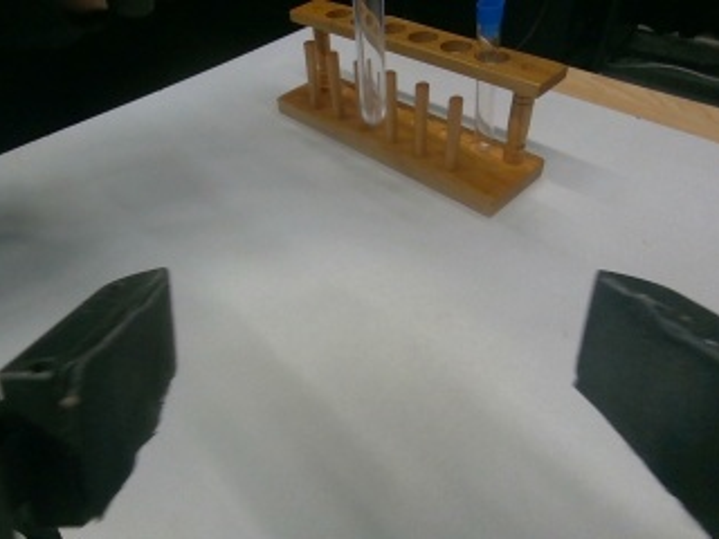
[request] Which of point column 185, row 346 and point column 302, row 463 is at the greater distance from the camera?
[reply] Point column 185, row 346.
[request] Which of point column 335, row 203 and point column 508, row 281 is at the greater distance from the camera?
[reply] Point column 335, row 203.
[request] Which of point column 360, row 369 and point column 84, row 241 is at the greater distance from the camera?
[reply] Point column 84, row 241.
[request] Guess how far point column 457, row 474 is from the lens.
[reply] 0.228 meters.
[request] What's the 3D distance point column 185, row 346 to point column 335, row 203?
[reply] 0.155 meters.
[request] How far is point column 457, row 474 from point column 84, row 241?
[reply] 0.305 meters.
